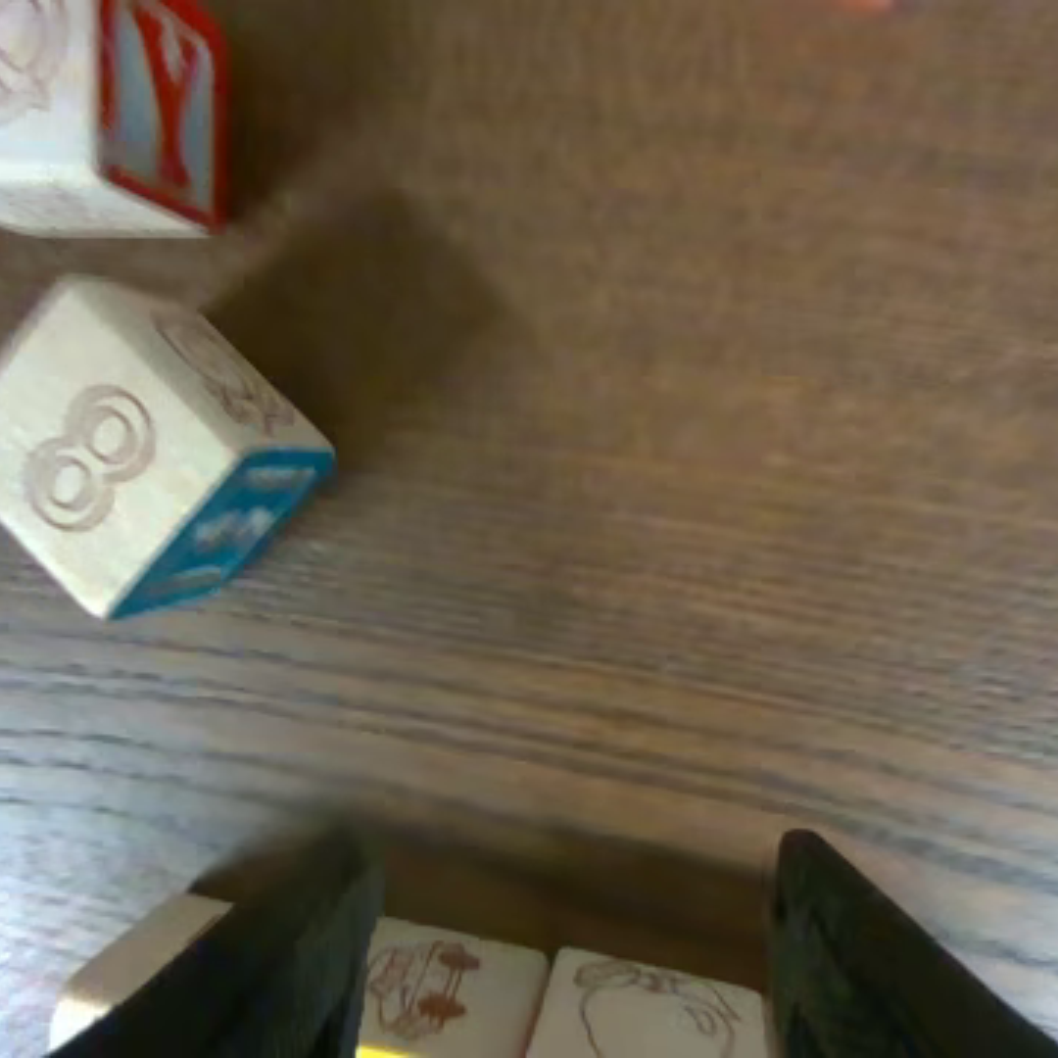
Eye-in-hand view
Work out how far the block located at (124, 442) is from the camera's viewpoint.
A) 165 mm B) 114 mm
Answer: B) 114 mm
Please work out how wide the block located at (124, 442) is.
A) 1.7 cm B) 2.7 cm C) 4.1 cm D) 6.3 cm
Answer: C) 4.1 cm
